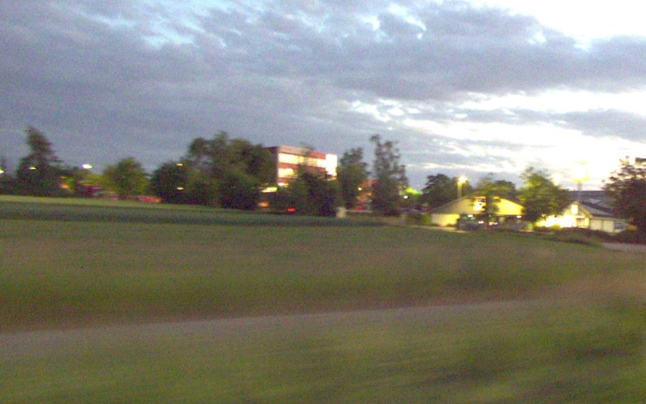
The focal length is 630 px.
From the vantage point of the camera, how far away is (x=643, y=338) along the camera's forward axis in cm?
907

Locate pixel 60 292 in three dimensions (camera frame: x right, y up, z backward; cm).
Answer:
(-401, -137, -1048)

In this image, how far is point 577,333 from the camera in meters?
8.30

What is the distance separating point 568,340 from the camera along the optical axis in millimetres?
8040

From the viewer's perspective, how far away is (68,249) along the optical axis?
24307mm

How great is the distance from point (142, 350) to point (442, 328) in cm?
373

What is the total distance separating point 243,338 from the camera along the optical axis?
642 cm

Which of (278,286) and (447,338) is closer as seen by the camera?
(447,338)

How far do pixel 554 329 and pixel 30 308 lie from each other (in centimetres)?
763

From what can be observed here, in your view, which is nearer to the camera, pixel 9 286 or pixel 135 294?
pixel 9 286

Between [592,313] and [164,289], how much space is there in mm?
7065

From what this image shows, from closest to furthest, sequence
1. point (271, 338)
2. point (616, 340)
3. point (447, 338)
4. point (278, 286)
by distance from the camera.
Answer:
point (271, 338) < point (447, 338) < point (616, 340) < point (278, 286)

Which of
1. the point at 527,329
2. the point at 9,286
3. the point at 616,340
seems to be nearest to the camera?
the point at 527,329

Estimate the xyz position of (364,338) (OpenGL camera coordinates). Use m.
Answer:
(0.45, -1.43, -6.81)

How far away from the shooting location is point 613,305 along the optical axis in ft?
32.0

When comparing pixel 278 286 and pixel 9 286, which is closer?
pixel 9 286

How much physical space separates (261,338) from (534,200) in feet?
244

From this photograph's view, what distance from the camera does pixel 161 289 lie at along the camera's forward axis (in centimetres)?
1121

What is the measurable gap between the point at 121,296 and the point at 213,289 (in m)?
1.57

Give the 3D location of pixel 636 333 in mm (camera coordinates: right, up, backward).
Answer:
(4726, -1897, -8865)

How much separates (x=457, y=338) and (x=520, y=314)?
6.07 feet

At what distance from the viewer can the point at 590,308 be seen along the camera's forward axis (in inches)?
359

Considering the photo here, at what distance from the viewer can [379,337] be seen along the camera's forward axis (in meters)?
7.43
